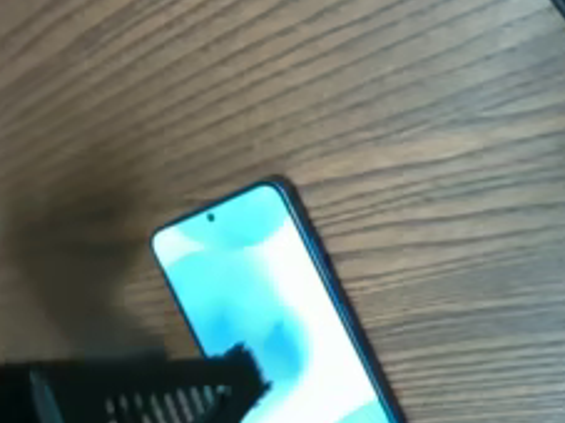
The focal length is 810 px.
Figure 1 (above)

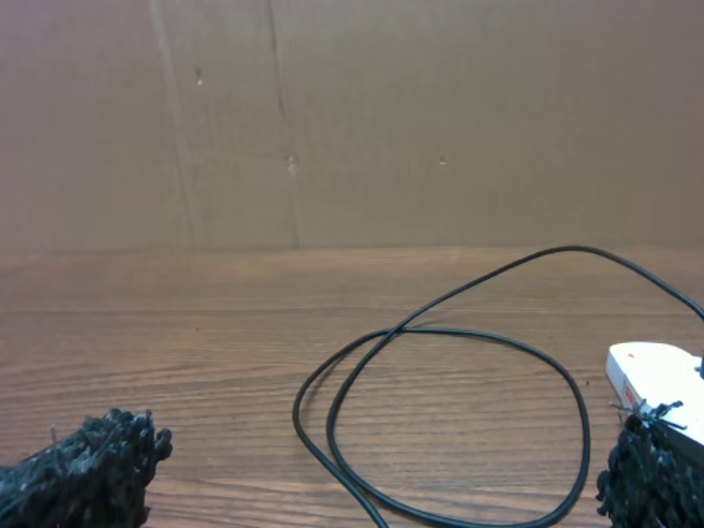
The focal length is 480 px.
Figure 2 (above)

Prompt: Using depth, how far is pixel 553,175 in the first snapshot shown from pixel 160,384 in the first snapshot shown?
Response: Approximately 15.4 cm.

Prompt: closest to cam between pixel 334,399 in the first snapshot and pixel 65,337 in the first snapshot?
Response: Pixel 334,399 in the first snapshot.

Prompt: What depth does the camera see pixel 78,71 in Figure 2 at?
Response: I'd say 60.3 cm.

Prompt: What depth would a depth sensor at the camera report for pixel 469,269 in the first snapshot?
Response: I'd say 30.6 cm.

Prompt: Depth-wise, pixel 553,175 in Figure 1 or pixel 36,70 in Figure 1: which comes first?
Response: Pixel 553,175 in Figure 1 is closer to the camera.

